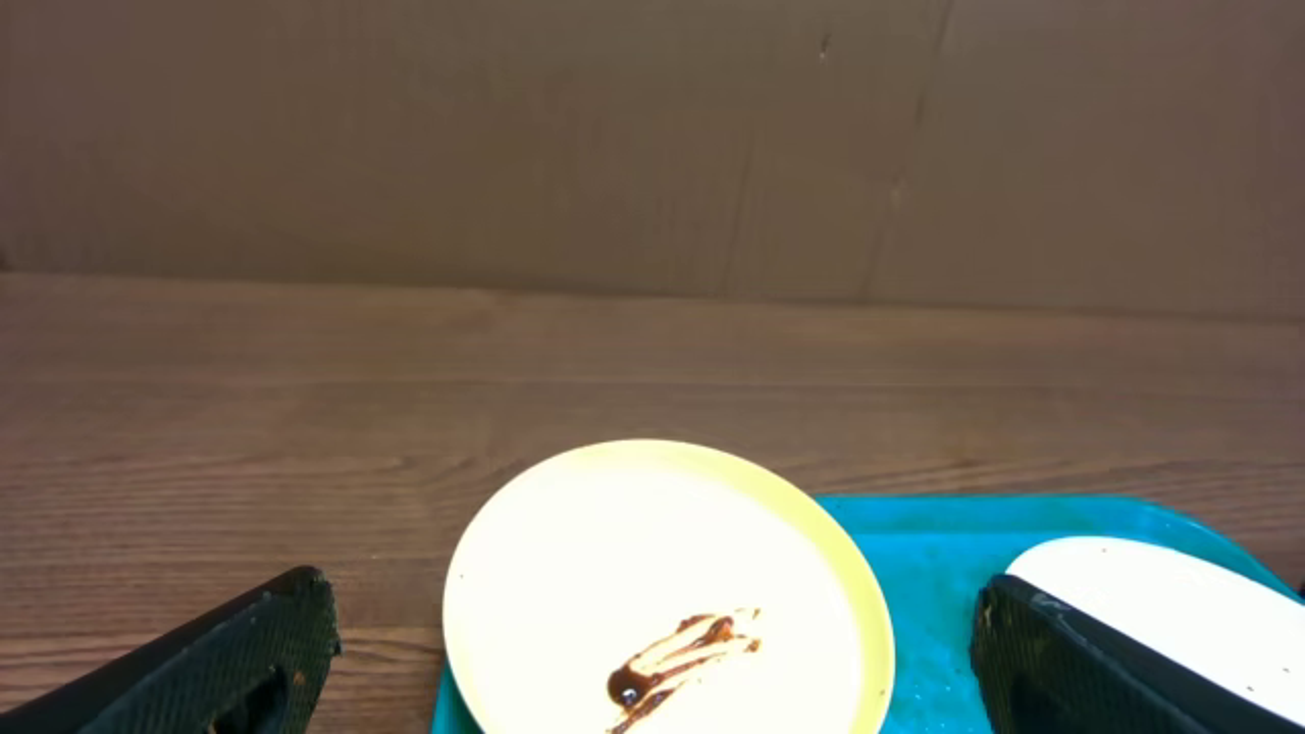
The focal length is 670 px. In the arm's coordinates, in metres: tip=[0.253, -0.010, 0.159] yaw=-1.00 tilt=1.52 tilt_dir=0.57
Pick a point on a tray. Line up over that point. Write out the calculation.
Tray: pixel (934, 541)
Going straight down, the gripper lands: below the picture
Offset right in the picture ≈ 0.171 m
Offset up in the picture ≈ 0.204 m
Picture right, in the arm's axes = (cos(yaw), sin(yaw)) = (cos(-1.00), sin(-1.00)) = (0.540, -0.841)
Picture up, in the arm's axes = (-sin(yaw), cos(yaw)) = (0.841, 0.540)
Move = offset right · picture right + offset up · picture up = 0.171 · (0.540, -0.841) + 0.204 · (0.841, 0.540) = (0.264, -0.034) m
Target = tip + move = (0.253, -0.010) + (0.264, -0.034) = (0.517, -0.044) m
Length of the move = √(0.264² + (-0.034)²) = 0.266 m
Lined up before the move (within 0.02 m)? 0.266 ≥ 0.02, so no
